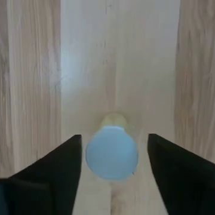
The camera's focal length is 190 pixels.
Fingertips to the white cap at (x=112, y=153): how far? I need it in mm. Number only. 12
